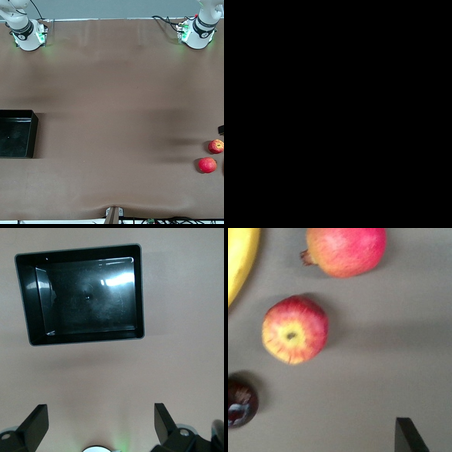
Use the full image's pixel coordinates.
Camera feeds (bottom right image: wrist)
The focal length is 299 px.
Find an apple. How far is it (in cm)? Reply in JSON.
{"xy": [295, 329], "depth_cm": 29.5}
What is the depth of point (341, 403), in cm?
37.9
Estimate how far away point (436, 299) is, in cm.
34.6
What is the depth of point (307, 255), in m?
0.30
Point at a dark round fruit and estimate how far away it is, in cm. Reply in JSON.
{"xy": [232, 402], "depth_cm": 33.2}
